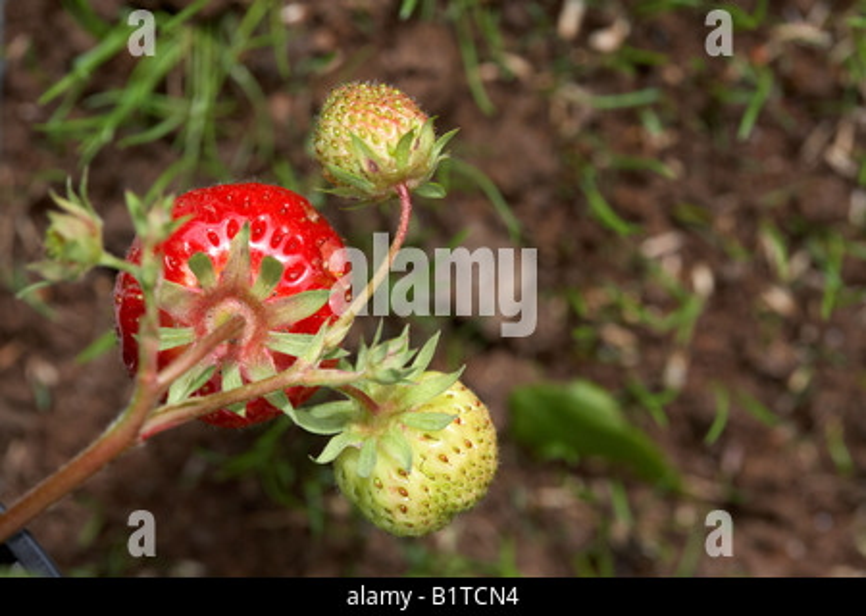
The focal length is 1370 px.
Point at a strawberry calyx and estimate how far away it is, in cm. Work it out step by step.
Position in the image: (229, 305)
Endpoints: (168, 397), (281, 276)
Apparent size = √((281 - 168)² + (397 - 276)²) = 166 px
Actual size ≈ 2.3 cm
Depth = focal length × actual size / apparent size = 1370 × 2.3 / 166 = 19.0 cm
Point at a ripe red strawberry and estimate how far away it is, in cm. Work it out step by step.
Position in the image: (237, 283)
Endpoints: (203, 418), (289, 191)
Apparent size = √((289 - 203)² + (418 - 191)²) = 243 px
Actual size ≈ 3.4 cm
Depth = focal length × actual size / apparent size = 1370 × 3.4 / 243 = 19.2 cm
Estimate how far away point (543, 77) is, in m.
0.284
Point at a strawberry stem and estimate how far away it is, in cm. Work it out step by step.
Position in the image: (378, 274)
Endpoints: (331, 347), (408, 189)
Apparent size = √((408 - 331)² + (347 - 189)²) = 176 px
Actual size ≈ 2.3 cm
Depth = focal length × actual size / apparent size = 1370 × 2.3 / 176 = 17.9 cm
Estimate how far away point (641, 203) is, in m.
0.289
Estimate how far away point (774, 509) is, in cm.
29.6
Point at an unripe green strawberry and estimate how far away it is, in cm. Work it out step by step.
Position in the image: (432, 462)
Endpoints: (360, 509), (489, 414)
Apparent size = √((489 - 360)² + (509 - 414)²) = 160 px
Actual size ≈ 2.3 cm
Depth = focal length × actual size / apparent size = 1370 × 2.3 / 160 = 19.7 cm
